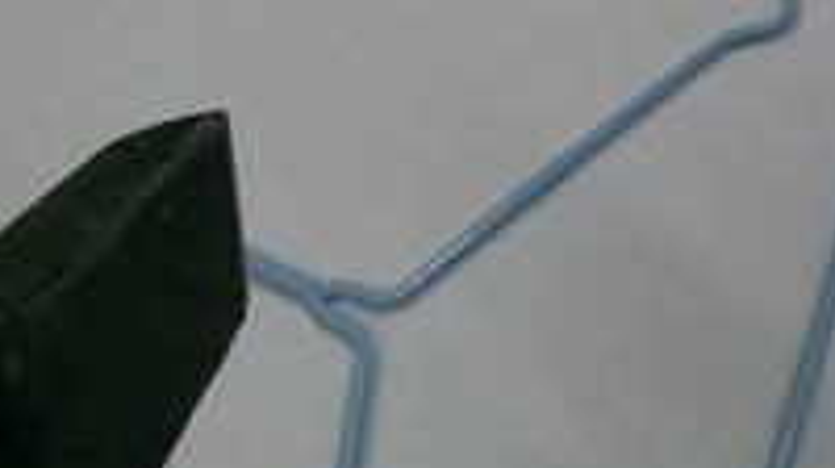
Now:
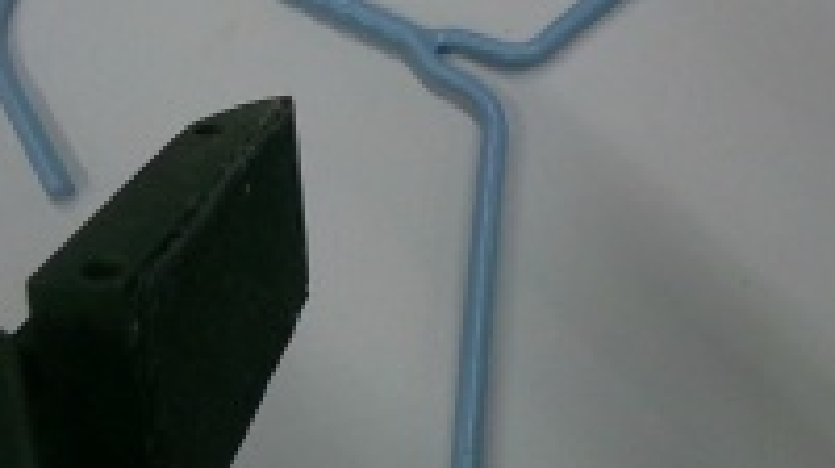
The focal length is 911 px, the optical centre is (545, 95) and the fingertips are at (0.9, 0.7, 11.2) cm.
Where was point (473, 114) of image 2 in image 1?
[349, 345]
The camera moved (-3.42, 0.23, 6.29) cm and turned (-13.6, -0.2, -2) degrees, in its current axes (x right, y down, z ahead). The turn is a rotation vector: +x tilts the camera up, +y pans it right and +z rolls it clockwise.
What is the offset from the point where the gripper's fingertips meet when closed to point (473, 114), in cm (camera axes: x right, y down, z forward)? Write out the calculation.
Same point in image 1: (349, 345)
Lens distortion: small
Corrected for the turn = (349, 345) rotated by (13.6, 0.2, 2) degrees = (354, 116)
Disparity in x = 354 − 473 = -119 px
Pixels from centre = 354 − 545 = -191 px
Depth = (focal length × move right − pixels from centre × move ahead) / disparity = (911 × (-3.42) − (-191) × 6.29) / (-119) = (-3115.62 − (-1201.39)) / (-119) = -1914.23 / (-119) = 16.1 cm
Right of the camera = (x − centre x) × depth / focal length = (473 − 545) × 16.1 / 911 = -1.3 cm
Down from the camera = (y − centre y) × depth / focal length = (114 − 95) × 16.1 / 911 = 0.3 cm
Offset = (right, down, depth) − fingertips = (-1.3, 0.3, 16.1) − (0.9, 0.7, 11.2) = (-2.2, -0.4, 4.9) cm
Between the fingers? no
